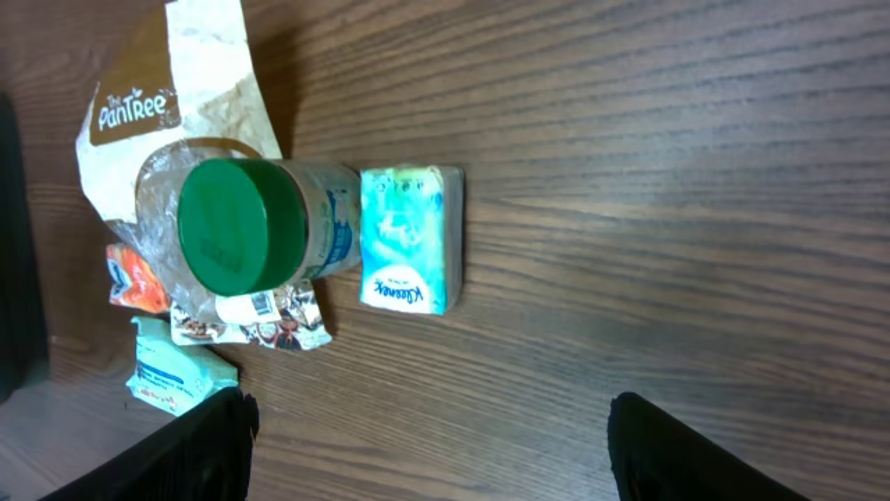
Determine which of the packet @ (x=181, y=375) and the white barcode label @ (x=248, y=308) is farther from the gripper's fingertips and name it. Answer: packet
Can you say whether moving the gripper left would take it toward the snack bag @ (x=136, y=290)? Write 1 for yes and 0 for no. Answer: 1
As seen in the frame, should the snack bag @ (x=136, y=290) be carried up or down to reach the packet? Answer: down
